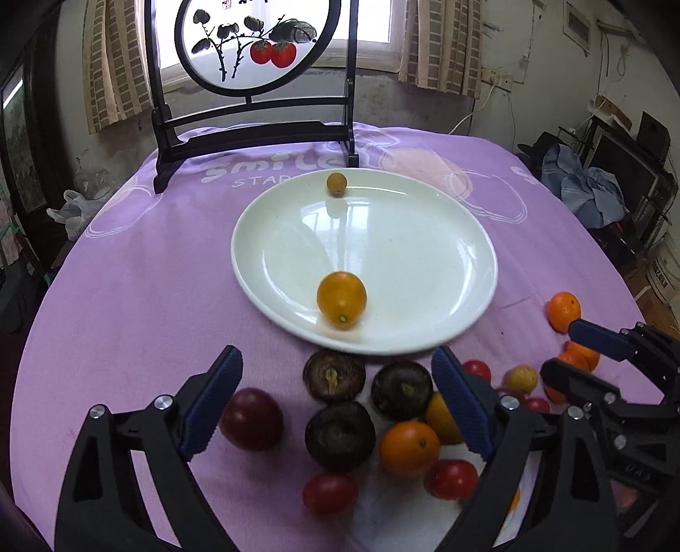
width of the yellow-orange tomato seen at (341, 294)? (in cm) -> 3.6 centimeters
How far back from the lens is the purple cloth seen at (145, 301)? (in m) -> 0.209 meters
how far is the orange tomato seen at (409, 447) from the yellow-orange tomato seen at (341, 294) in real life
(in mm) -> 108 millimeters
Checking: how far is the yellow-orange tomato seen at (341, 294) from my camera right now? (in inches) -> 7.0 inches
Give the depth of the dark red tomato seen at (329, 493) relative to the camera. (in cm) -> 10.7 centimeters
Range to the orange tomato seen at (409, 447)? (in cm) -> 11.7 centimeters
